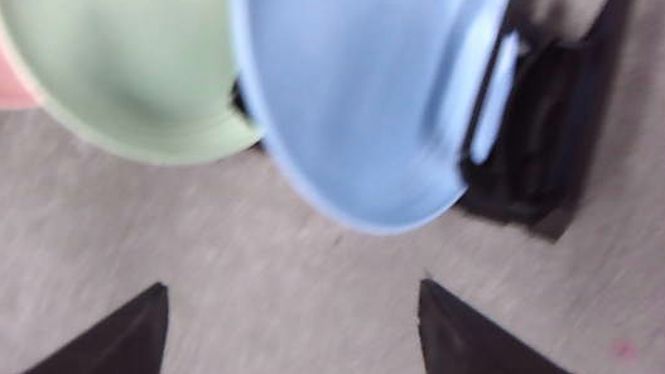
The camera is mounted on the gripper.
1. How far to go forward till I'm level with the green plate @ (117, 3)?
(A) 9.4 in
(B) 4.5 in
(A)
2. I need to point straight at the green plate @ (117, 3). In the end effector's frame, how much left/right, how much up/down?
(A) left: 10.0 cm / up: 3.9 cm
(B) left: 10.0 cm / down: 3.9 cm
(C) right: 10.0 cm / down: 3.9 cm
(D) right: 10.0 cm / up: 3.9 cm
(A)
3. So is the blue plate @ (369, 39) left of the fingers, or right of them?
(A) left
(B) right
(B)
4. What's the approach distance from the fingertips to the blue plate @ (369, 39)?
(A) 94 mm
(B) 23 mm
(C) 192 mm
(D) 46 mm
(C)
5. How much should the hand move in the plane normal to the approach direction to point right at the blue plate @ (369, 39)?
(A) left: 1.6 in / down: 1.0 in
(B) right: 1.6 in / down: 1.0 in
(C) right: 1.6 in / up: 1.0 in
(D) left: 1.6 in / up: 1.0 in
(C)
